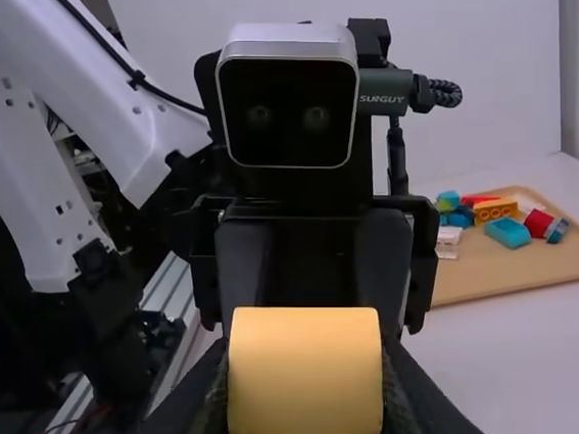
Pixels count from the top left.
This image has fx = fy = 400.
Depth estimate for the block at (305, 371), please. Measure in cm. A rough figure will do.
8

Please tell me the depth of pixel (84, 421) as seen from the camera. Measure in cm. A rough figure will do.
41

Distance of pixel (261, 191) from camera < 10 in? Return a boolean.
True

